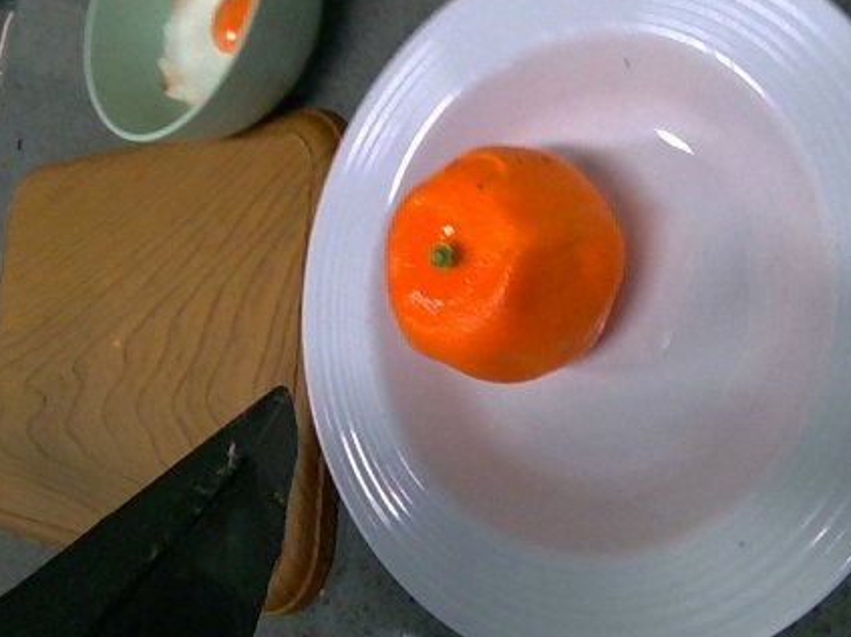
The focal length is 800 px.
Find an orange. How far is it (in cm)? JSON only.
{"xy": [507, 248], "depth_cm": 21.8}
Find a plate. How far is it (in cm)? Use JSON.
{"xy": [624, 515], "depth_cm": 23.6}
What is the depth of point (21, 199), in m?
0.49
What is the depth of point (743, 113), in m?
0.23
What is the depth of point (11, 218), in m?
0.50
